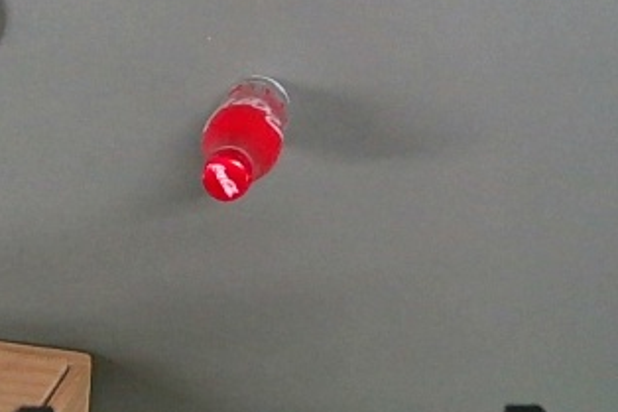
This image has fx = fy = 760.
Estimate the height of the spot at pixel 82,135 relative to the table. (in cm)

It's 0 cm up.

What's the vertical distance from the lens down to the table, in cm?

It's 59 cm up.

